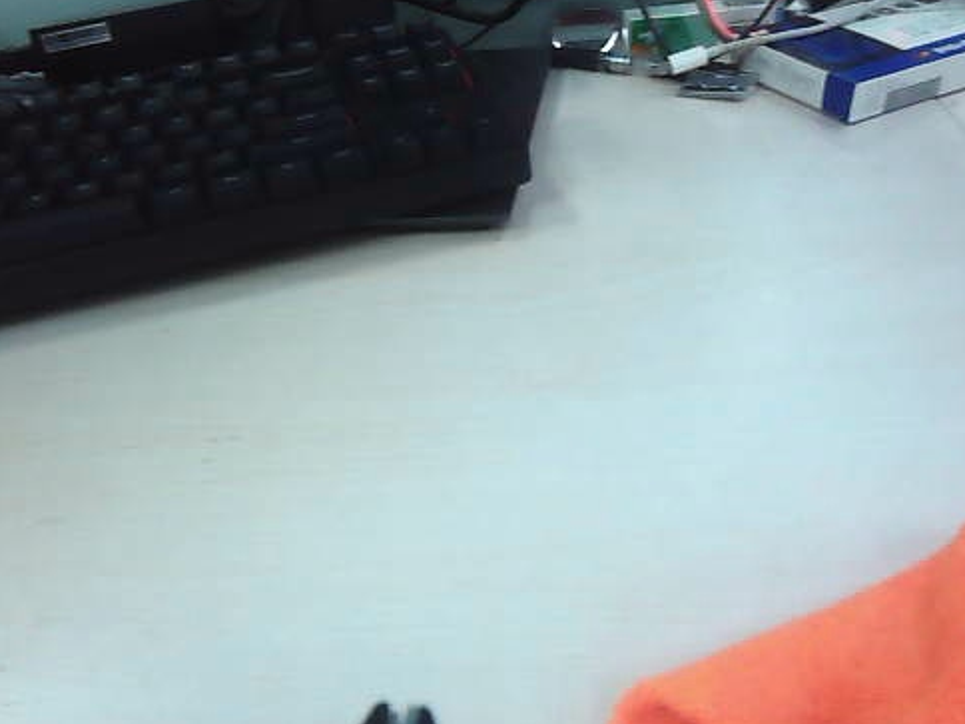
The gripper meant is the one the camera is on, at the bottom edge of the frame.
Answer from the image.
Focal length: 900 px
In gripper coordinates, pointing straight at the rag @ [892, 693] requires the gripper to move down.
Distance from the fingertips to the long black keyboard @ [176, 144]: 364 mm.
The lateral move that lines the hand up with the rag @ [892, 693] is 100 mm to the right.
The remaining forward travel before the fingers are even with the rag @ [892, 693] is 80 mm.
